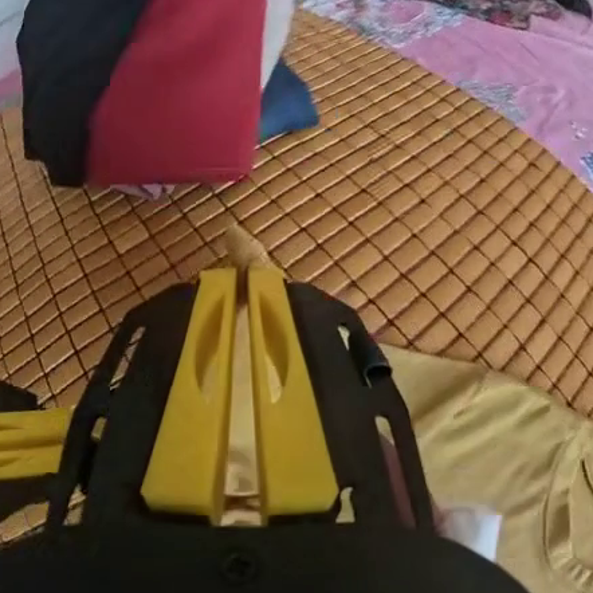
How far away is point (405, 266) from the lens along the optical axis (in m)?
0.334

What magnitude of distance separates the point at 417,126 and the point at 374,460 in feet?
1.406

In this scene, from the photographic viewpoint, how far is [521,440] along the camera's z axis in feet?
0.894

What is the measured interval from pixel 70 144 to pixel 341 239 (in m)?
0.285

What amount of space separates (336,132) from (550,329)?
0.304 m

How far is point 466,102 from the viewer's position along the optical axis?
427mm

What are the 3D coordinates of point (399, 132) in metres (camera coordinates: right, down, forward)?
(0.123, -0.186, 0.403)

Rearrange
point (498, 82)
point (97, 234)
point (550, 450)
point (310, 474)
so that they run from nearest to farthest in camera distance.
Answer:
point (310, 474)
point (550, 450)
point (97, 234)
point (498, 82)

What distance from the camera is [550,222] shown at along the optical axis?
0.355 meters

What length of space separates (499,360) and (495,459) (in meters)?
0.082

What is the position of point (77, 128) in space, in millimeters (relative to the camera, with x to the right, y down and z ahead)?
(-209, -163, 298)

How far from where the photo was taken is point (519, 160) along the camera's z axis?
1.269ft

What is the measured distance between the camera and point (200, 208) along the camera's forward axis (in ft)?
1.185

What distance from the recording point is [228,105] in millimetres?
310

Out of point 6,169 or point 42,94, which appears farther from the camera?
point 6,169

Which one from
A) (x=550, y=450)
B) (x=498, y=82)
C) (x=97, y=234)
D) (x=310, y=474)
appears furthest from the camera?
(x=498, y=82)

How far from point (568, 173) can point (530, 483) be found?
0.348 m

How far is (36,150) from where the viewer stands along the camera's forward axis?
0.336m

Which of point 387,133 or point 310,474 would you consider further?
point 387,133

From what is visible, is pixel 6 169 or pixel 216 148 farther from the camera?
pixel 6 169

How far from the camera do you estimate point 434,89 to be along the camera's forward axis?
0.437 metres

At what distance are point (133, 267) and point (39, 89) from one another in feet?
0.746

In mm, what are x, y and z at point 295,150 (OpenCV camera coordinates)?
(2, -158, 390)
